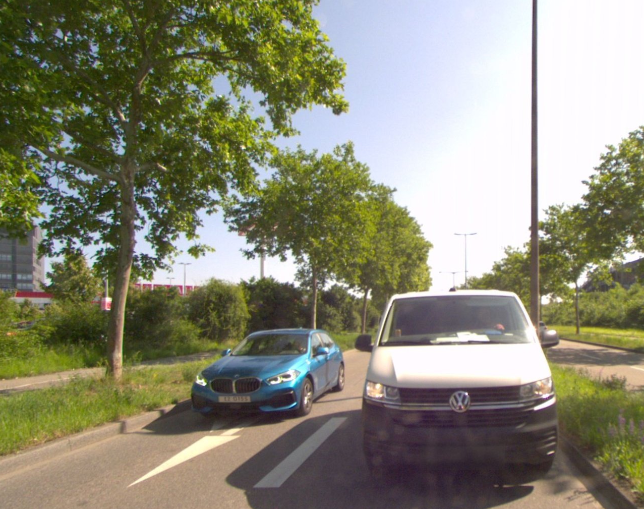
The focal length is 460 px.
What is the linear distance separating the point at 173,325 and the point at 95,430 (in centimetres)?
2015

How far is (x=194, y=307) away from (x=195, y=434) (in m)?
22.6

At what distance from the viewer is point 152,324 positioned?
24130mm

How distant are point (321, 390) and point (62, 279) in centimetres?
2668

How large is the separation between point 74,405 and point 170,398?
183 cm

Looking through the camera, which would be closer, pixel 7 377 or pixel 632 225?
pixel 7 377

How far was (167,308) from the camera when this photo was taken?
80.6ft

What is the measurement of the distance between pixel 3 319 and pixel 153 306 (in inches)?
279

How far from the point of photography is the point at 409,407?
12.5 ft

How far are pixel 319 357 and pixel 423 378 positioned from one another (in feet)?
15.5

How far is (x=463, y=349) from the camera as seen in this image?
4.68 meters

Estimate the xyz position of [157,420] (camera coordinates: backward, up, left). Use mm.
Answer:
(-8098, -2782, 2612)

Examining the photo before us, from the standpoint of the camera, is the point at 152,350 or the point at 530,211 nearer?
the point at 530,211

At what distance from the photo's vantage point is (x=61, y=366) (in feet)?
58.1

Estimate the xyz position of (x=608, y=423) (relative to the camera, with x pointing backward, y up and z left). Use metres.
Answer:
(-4.82, -2.04, -3.52)

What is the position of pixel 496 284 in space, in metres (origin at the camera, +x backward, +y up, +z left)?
(-66.88, -4.35, -27.00)

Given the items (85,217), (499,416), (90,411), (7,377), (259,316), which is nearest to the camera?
(499,416)

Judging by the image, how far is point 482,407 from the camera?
12.3 ft

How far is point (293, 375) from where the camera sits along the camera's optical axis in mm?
7607

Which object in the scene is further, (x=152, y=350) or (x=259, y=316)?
(x=259, y=316)

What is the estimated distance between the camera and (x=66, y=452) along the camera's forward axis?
20.9 ft

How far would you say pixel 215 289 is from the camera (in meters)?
29.3

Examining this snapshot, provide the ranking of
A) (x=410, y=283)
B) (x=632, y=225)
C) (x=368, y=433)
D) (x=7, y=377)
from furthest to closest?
(x=410, y=283), (x=632, y=225), (x=7, y=377), (x=368, y=433)
